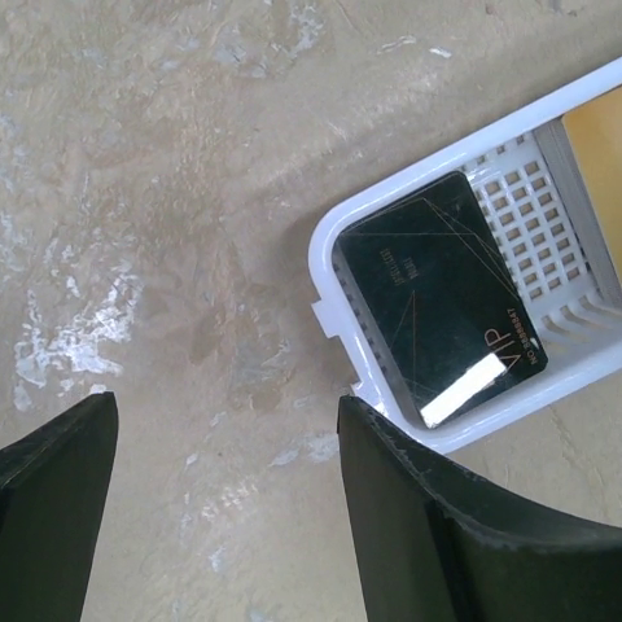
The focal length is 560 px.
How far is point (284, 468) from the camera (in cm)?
25.7
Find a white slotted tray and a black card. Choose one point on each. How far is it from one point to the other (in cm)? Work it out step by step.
White slotted tray: pixel (595, 337), depth ≈ 22.7 cm
Black card: pixel (419, 249), depth ≈ 21.0 cm
Difference across the image ≈ 8.5 cm
Depth difference = 22.7 − 21.0 = 1.7 cm
Total distance = √(difference across the image² + depth difference²) = √(8.5² + 1.7²) = 8.7 cm
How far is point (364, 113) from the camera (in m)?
0.234
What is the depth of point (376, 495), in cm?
10.6
